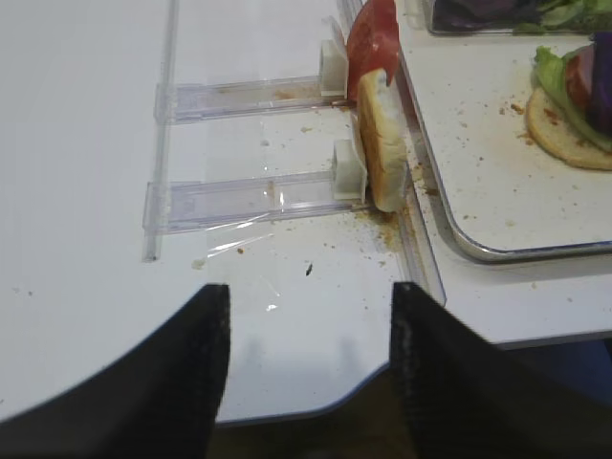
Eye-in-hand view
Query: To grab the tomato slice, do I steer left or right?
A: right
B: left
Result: A
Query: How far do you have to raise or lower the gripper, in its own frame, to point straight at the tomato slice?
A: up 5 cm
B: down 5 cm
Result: A
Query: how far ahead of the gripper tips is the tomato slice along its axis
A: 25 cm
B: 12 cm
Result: A
